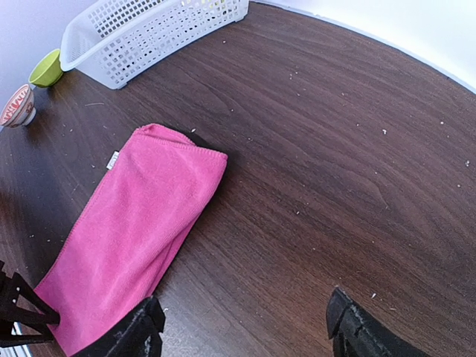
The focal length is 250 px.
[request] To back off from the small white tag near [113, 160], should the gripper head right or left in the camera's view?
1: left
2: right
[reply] 2
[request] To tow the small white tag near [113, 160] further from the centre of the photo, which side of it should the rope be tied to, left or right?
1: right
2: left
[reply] 2
